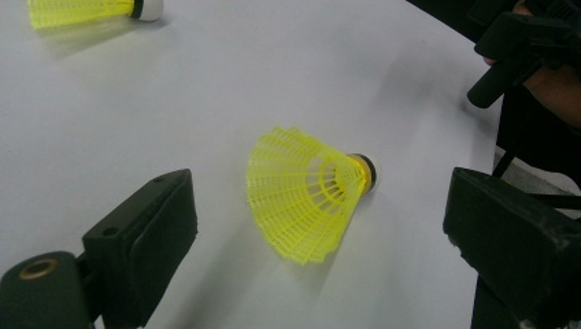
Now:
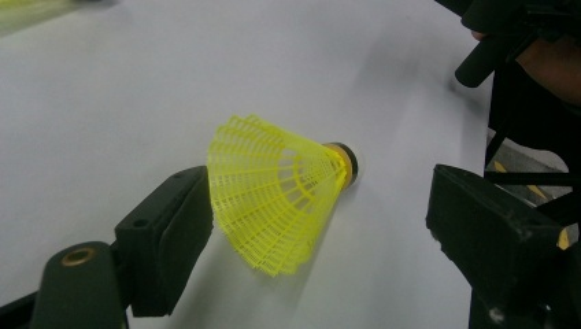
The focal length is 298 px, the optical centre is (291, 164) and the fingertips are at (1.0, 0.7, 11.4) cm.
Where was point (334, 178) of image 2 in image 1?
[356, 185]
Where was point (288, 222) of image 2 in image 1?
[314, 221]
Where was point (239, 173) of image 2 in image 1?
[273, 176]
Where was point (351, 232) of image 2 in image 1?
[368, 233]
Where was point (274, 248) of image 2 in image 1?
[302, 242]
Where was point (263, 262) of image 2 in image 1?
[293, 253]
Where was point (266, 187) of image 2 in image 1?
[295, 189]
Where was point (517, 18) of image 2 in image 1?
[523, 48]
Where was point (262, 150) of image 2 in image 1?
[294, 157]
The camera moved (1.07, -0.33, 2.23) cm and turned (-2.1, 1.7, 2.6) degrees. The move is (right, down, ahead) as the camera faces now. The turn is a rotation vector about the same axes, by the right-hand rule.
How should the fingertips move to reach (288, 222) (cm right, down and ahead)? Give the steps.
Match in image 1: (314, 221)
Lens distortion: small
Corrected for the turn = (314, 221) rotated by (2.1, -1.7, -2.6) degrees = (307, 209)
Shift in x = 307 − 288 = 19 px
Pixels from centre = 307 − 291 = 16 px
Depth = (focal length × move right − pixels from centre × move ahead) / shift = (298 × 1.07 − 16 × 2.23) / 19 = (318.86 − 35.68) / 19 = 283.18 / 19 = 14.9 cm
Right of the camera = (x − centre x) × depth / focal length = (288 − 291) × 14.9 / 298 = -0.2 cm
Down from the camera = (y − centre y) × depth / focal length = (222 − 164) × 14.9 / 298 = 2.9 cm
From the fingertips = (right, down, depth) − fingertips = (-0.2, 2.9, 14.9) − (1.0, 0.7, 11.4) = (-1.2, 2.2, 3.5) cm
Between the fingers? no
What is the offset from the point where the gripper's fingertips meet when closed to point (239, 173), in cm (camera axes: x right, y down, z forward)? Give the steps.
Match in image 1: (273, 176)
Lens distortion: small
Corrected for the turn = (273, 176) rotated by (2.1, -1.7, -2.6) degrees = (264, 166)
Shift in x = 264 − 239 = 25 px
Pixels from centre = 264 − 291 = -27 px
Depth = (focal length × move right − pixels from centre × move ahead) / shift = (298 × 1.07 − (-27) × 2.23) / 25 = (318.86 − (-60.21)) / 25 = 379.07 / 25 = 15.2 cm
Right of the camera = (x − centre x) × depth / focal length = (239 − 291) × 15.2 / 298 = -2.7 cm
Down from the camera = (y − centre y) × depth / focal length = (173 − 164) × 15.2 / 298 = 0.5 cm
From the fingertips = (right, down, depth) − fingertips = (-2.7, 0.5, 15.2) − (1.0, 0.7, 11.4) = (-3.7, -0.2, 3.8) cm
Between the fingers? no
